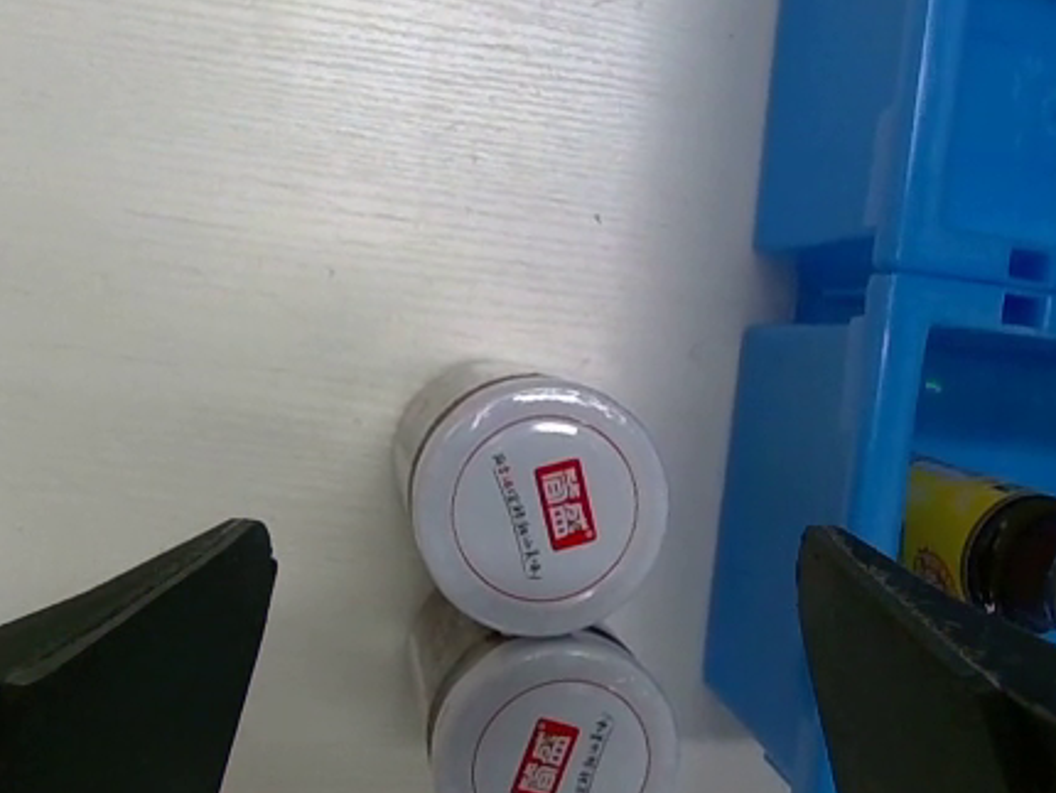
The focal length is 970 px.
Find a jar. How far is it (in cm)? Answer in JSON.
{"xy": [536, 489], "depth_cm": 22.3}
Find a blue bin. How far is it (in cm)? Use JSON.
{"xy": [1005, 158], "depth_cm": 34.1}
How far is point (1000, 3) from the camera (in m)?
0.33
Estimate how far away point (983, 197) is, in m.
0.34
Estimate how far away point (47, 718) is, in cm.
8.9
